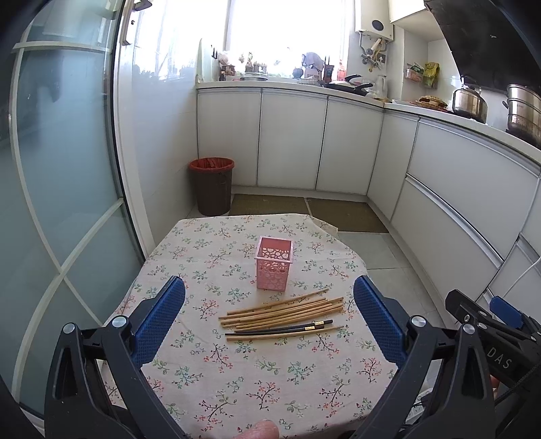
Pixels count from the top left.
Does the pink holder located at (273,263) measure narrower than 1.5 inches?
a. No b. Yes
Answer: a.
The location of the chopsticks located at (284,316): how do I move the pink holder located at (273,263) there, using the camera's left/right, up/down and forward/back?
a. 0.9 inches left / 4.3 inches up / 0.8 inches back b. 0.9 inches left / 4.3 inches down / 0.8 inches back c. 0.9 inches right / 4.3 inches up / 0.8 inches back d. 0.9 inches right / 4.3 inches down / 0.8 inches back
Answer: d.
